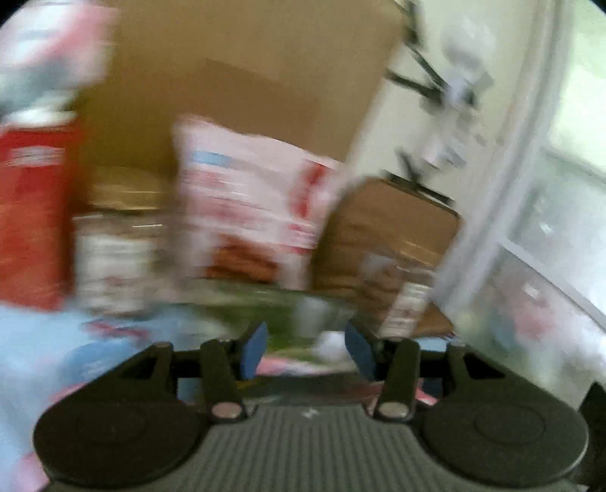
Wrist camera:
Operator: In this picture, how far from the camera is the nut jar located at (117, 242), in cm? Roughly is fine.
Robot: 22 cm
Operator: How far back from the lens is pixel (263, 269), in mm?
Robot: 350 mm
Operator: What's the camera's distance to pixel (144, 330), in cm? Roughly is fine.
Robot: 26 cm
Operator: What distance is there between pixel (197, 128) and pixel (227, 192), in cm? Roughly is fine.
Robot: 9 cm
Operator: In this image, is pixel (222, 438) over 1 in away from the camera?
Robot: yes
